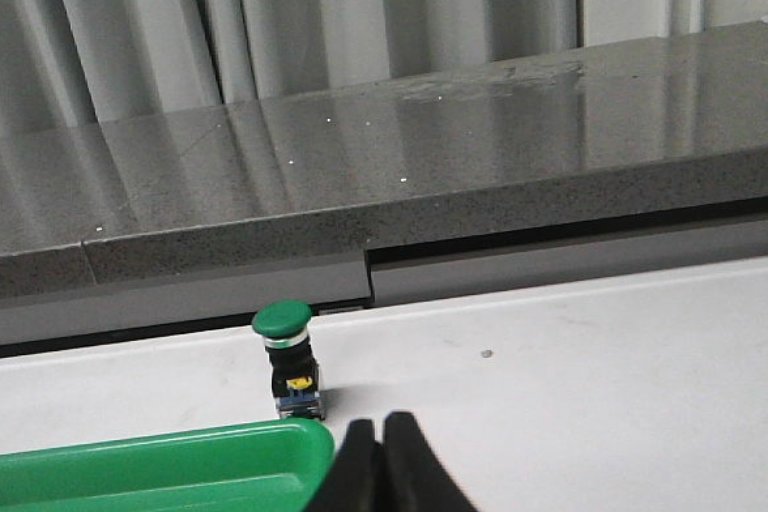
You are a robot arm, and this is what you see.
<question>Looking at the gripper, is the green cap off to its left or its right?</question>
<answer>left</answer>
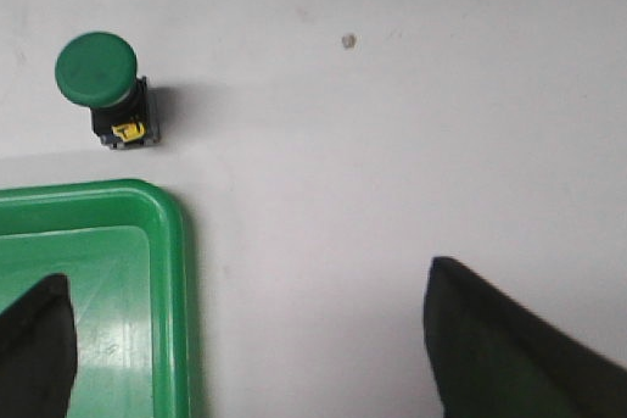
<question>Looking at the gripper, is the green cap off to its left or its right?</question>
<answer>left</answer>
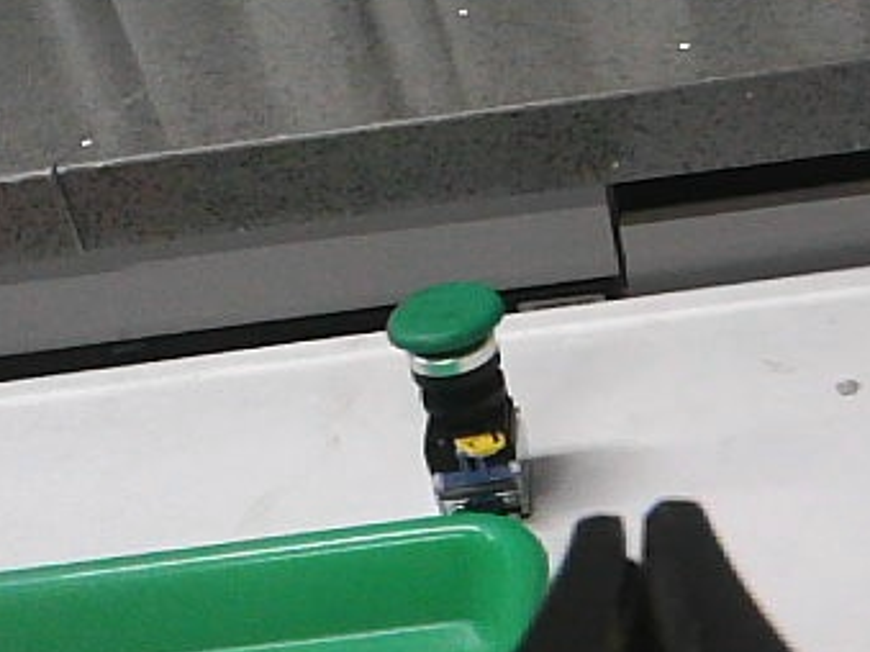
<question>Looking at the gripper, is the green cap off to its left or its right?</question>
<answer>left</answer>
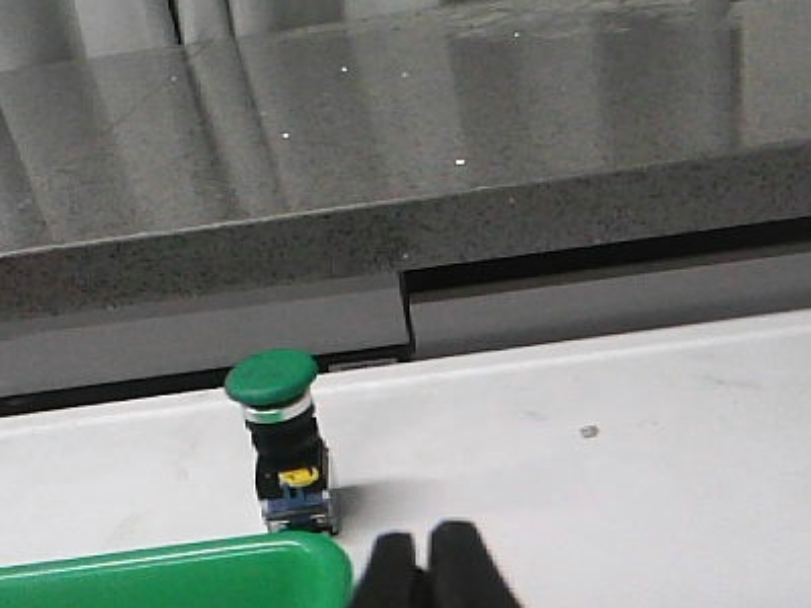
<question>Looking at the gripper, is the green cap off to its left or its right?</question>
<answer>left</answer>
